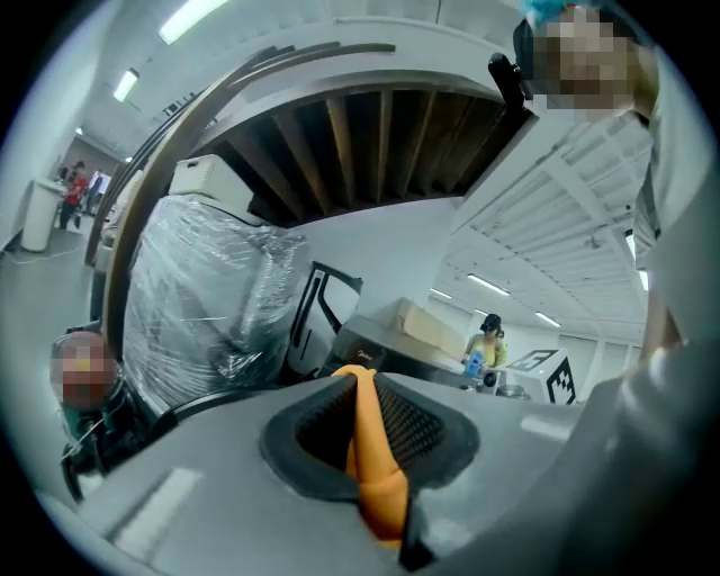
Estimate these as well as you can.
* **the spot at pixel x=267, y=311 distance from lens:** 0.52 m
* **which farther the spot at pixel x=330, y=199 or the spot at pixel x=388, y=168:** the spot at pixel x=330, y=199
* **the spot at pixel x=278, y=200 depth (from camera):** 1.31 m
* **the spot at pixel x=388, y=168–the spot at pixel x=330, y=199 distance:** 0.65 m
* **the spot at pixel x=507, y=237 vs the spot at pixel x=294, y=218 closest:** the spot at pixel x=294, y=218
* **the spot at pixel x=302, y=336 depth (from camera):** 1.16 m
